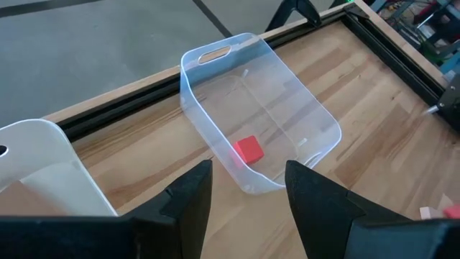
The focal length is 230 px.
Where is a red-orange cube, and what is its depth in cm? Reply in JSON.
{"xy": [248, 148], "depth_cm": 30.3}
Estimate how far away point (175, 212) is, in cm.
6.1
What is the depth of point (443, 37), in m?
2.451
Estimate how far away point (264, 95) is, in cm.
40.0
